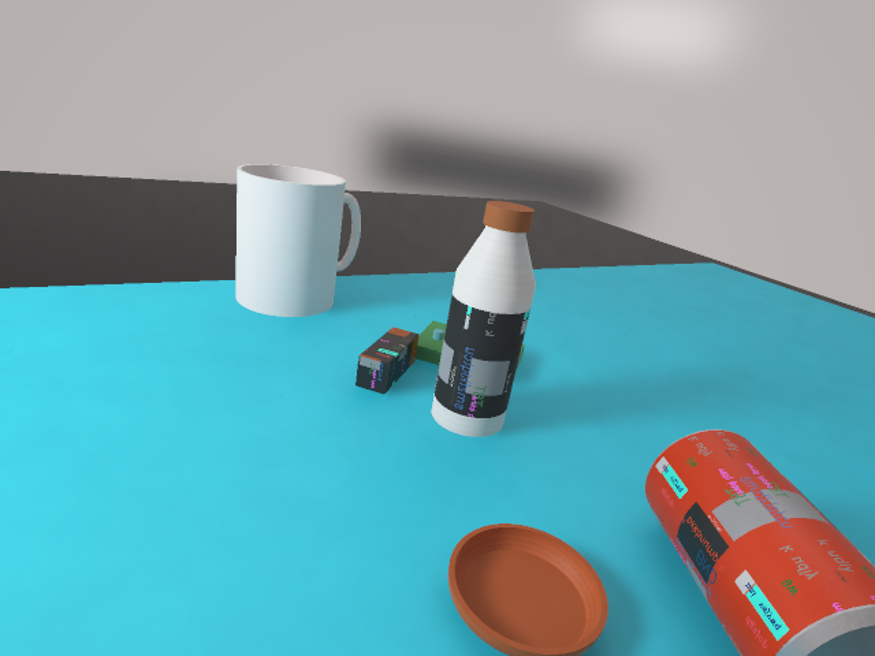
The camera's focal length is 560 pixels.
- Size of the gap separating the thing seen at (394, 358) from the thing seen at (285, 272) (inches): 3.9
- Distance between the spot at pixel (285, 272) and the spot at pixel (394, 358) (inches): 6.1
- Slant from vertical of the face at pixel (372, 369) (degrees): 0
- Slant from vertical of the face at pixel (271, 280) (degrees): 1
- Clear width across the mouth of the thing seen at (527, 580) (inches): 2.7
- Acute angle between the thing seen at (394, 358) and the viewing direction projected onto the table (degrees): 14
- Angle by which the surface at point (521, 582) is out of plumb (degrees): 90
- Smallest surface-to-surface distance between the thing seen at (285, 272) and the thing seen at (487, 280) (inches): 6.9
